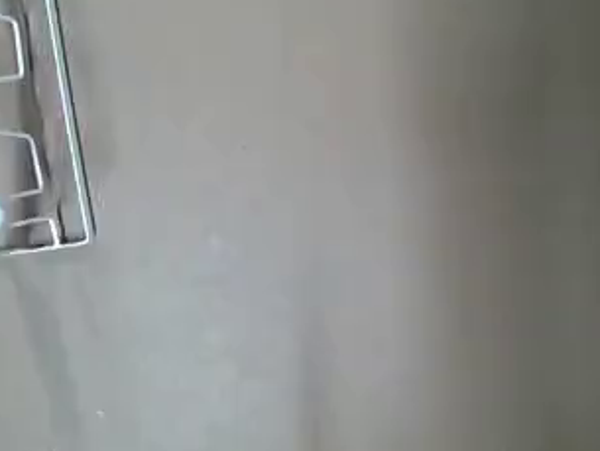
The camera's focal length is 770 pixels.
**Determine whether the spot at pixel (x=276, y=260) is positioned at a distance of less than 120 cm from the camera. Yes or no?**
yes

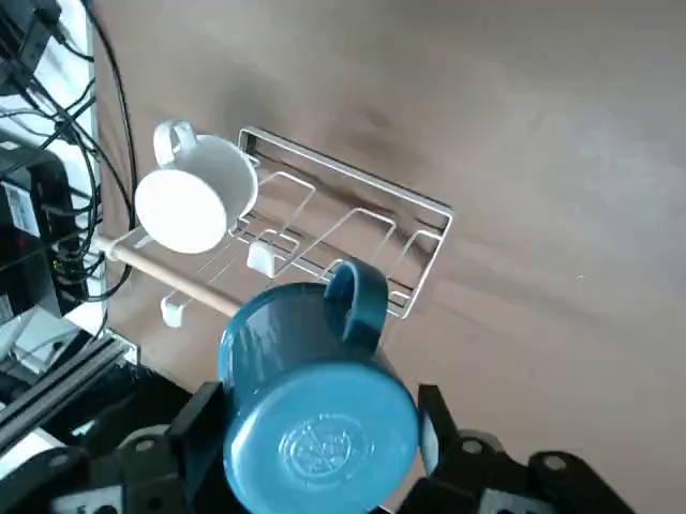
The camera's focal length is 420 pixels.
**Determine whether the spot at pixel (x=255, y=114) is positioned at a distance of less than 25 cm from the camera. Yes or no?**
no

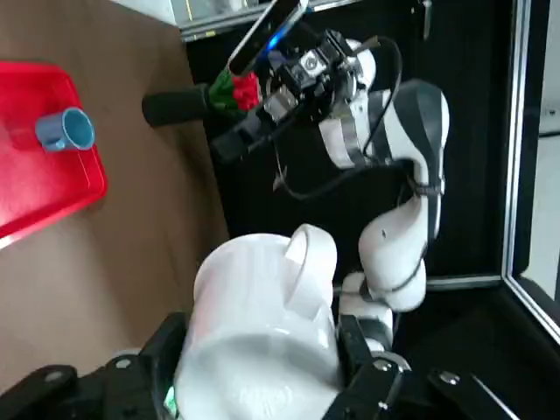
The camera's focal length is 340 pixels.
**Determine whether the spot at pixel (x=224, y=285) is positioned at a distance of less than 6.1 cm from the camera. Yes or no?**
no

